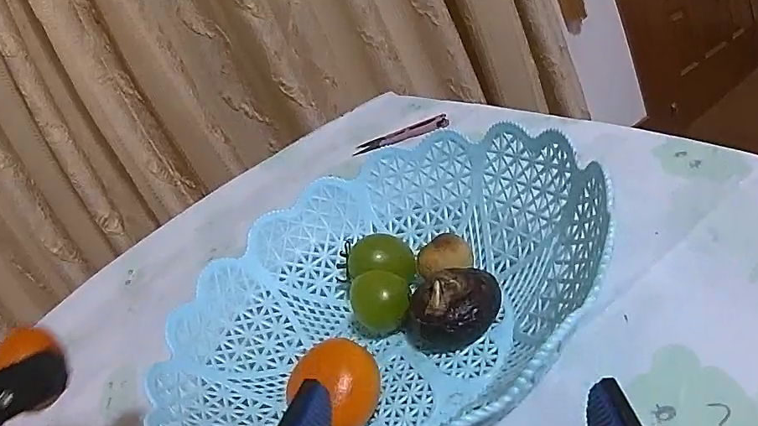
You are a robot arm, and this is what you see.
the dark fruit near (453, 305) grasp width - 3.8 cm
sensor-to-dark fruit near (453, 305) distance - 20.9 cm
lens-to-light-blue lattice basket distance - 24.1 cm
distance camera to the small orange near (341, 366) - 19.3 cm
